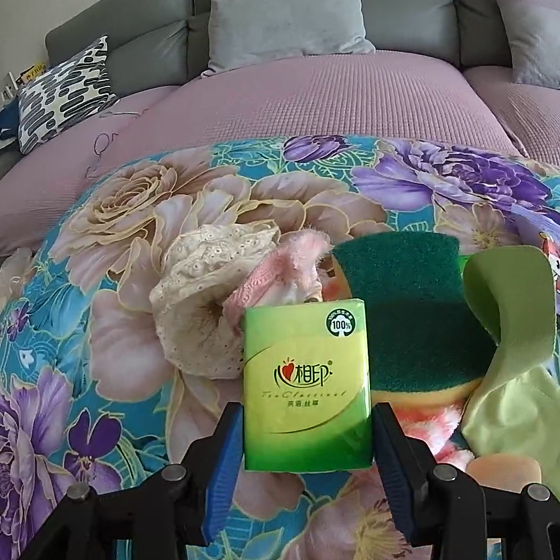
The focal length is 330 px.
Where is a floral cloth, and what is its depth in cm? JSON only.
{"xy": [73, 393], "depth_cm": 21.0}
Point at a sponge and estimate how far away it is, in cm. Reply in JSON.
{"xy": [429, 347], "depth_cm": 13.4}
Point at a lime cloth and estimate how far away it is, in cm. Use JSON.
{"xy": [518, 412], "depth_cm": 15.4}
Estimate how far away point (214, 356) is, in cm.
19.4
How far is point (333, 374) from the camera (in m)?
0.12
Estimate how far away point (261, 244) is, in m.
0.20
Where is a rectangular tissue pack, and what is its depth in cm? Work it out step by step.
Position in the image: (307, 422)
Edges: (301, 304), (309, 472)
Apparent size = √((309 − 301)² + (472 − 304)²) = 168 px
Real size ≈ 6.1 cm
Depth = focal length × real size / apparent size = 330 × 6.1 / 168 = 12.0 cm
